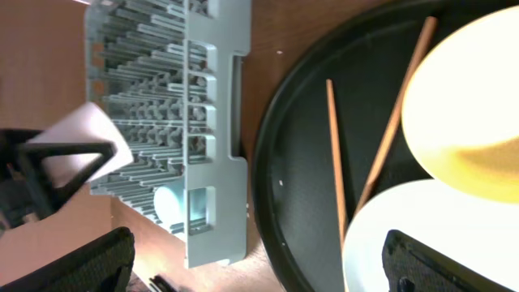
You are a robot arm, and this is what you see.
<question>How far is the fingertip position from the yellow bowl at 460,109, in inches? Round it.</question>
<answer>8 in</answer>
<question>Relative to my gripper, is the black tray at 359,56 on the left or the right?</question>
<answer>Right</answer>
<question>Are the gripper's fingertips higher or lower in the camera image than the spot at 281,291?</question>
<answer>Higher</answer>
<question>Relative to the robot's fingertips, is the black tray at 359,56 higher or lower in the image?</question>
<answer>Higher</answer>
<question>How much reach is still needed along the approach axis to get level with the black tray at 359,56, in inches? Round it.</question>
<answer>8 in</answer>
